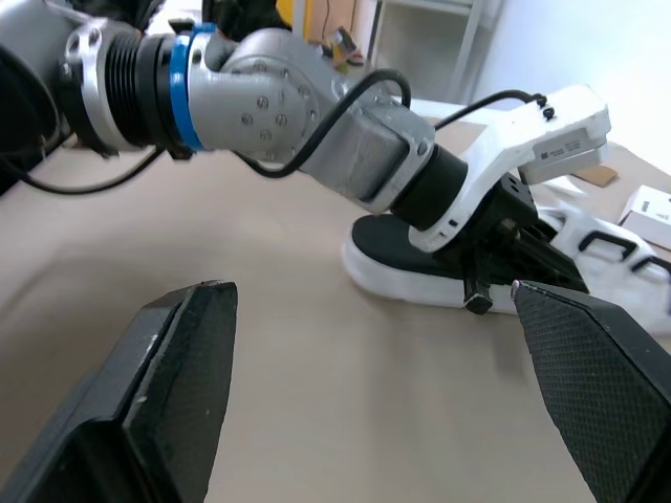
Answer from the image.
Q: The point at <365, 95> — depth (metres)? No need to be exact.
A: 0.22
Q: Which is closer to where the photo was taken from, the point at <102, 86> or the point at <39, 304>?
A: point at <102, 86>
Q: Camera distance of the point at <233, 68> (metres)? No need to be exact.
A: 0.20
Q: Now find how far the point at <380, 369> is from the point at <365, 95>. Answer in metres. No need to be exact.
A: 0.16
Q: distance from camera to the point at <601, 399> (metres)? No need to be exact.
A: 0.07
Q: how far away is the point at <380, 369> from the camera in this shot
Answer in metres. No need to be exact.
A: 0.26
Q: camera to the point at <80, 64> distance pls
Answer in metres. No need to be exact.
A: 0.20
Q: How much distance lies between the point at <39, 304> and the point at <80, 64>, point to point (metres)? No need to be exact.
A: 0.16
